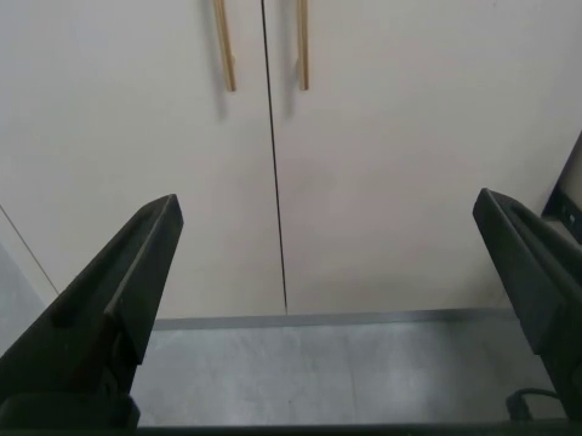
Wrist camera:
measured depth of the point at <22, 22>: 400 mm
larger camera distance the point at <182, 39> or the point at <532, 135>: the point at <532, 135>
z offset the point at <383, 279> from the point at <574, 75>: 219 mm
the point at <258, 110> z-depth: 471 mm
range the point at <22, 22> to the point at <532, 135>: 599 mm
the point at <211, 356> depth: 771 mm
